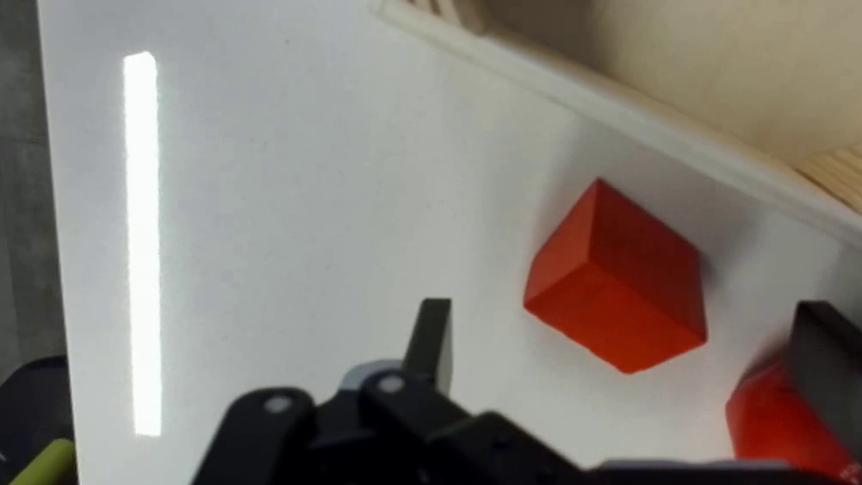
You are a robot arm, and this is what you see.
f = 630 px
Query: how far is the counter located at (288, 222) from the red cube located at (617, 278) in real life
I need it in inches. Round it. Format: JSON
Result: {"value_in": 4}
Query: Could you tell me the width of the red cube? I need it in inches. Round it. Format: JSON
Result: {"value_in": 2}
